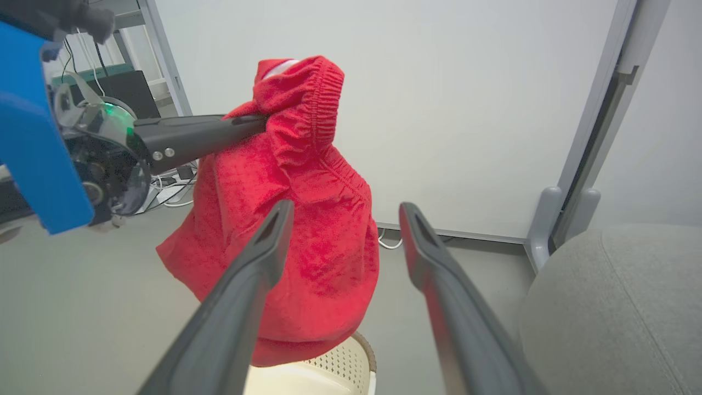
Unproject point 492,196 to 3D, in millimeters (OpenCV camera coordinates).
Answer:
(359, 3, 663)

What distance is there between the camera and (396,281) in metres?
0.719

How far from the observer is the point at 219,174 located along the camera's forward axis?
0.154 metres

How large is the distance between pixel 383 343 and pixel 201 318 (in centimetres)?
60.9

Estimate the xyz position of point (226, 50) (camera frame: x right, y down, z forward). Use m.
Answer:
(-0.300, -0.357, 0.650)

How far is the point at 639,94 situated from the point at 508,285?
1.607ft

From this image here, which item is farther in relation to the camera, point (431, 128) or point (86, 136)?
point (431, 128)

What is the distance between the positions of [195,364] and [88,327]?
0.939m

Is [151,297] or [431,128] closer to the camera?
[431,128]

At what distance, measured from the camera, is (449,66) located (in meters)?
0.537

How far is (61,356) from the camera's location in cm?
59.7

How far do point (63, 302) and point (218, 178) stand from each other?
1.002 m

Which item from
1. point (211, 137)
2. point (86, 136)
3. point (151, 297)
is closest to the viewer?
point (86, 136)

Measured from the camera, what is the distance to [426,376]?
52.0 cm

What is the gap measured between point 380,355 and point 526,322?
0.289 meters

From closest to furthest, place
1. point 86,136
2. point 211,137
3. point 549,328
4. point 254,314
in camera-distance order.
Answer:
1. point 254,314
2. point 86,136
3. point 211,137
4. point 549,328

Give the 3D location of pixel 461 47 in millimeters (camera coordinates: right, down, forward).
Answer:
(220, -288, 515)

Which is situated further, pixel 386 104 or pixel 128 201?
pixel 386 104

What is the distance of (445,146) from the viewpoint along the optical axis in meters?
0.628

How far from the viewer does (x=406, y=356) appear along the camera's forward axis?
554 mm

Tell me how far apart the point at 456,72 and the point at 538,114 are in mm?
191

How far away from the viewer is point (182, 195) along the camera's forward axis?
1204mm

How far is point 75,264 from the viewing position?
0.868 metres
